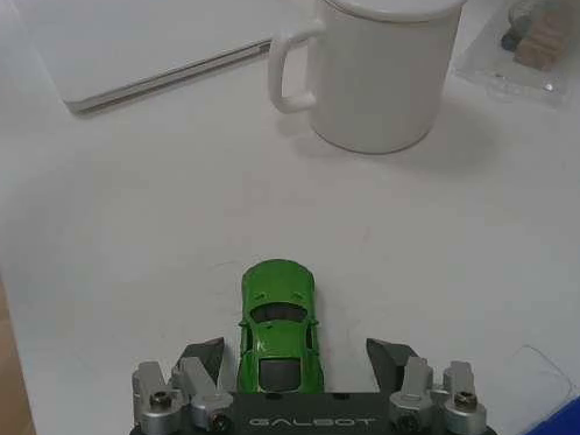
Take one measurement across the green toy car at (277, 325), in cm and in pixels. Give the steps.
Physical size ≈ 3.7 cm
Edge pixels: (240, 325), (317, 325)
Size in the image = 317 - 240 = 77 px
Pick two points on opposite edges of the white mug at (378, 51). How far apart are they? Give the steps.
Physical size ≈ 9.5 cm
Edge pixels: (299, 31), (448, 69)
Size in the image = √((448 - 299)² + (69 - 31)²) = 154 px
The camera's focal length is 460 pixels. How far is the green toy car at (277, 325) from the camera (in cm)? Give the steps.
Depth = focal length × physical size / size in the image = 460 × 3.7 / 77 = 22.1 cm
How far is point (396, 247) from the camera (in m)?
0.27
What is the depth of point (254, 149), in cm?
31.5
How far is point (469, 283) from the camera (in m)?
0.25
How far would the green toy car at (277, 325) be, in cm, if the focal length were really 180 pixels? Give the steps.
Depth = focal length × physical size / size in the image = 180 × 3.7 / 77 = 8.6 cm
